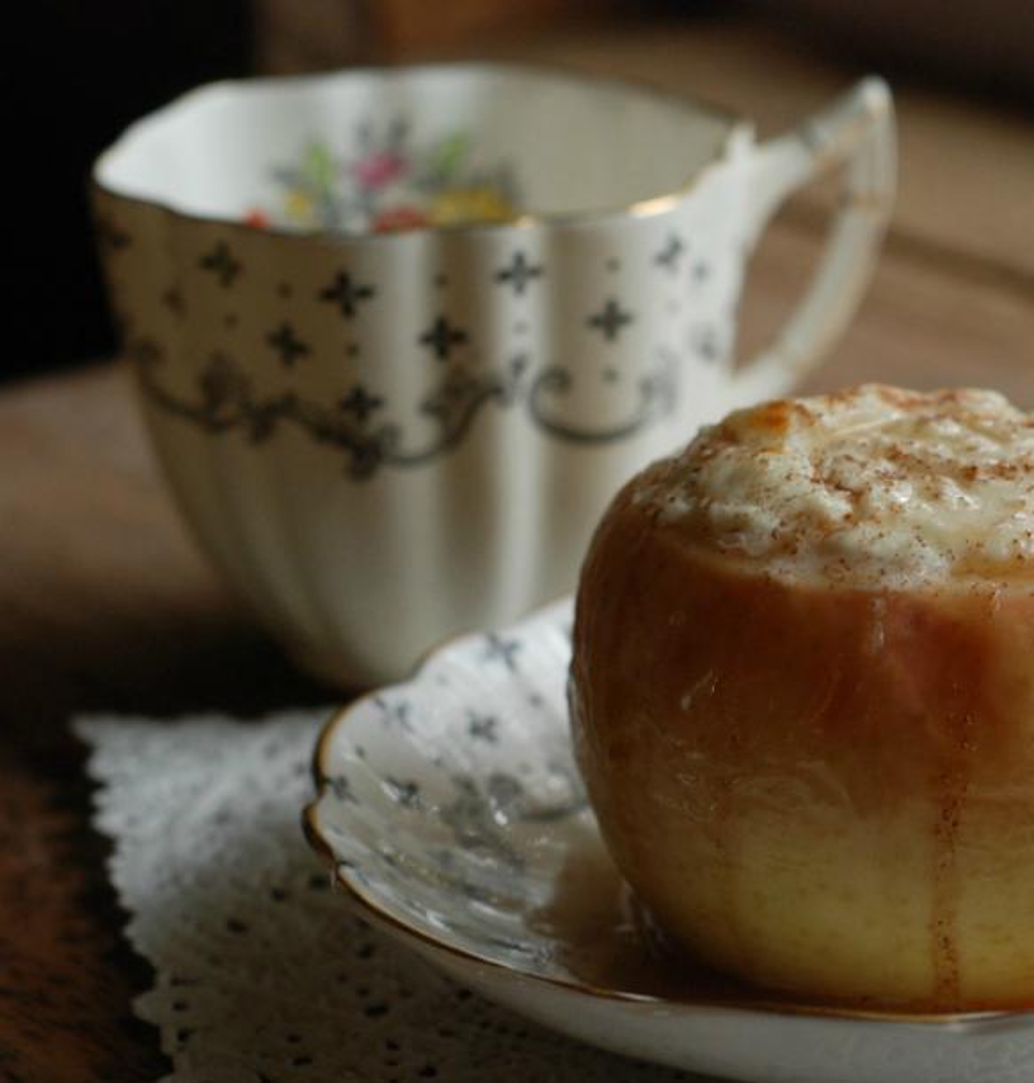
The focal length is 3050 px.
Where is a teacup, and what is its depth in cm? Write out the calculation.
Location: (450, 320)
Opposite edges: (151, 426), (890, 171)
Size in the image = sqrt((890 - 151)**2 + (426 - 171)**2) = 782 px
Real size ~ 9.8 cm
Depth = focal length * real size / size in the image = 3050 * 9.8 / 782 = 38.2 cm
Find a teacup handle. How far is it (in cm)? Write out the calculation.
Location: (848, 228)
Opposite edges: (777, 395), (866, 79)
Size in the image = sqrt((866 - 777)**2 + (395 - 79)**2) = 328 px
Real size ~ 4.4 cm
Depth = focal length * real size / size in the image = 3050 * 4.4 / 328 = 40.9 cm
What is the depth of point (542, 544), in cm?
38.6
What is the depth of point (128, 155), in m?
0.410
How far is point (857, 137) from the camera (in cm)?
40.4
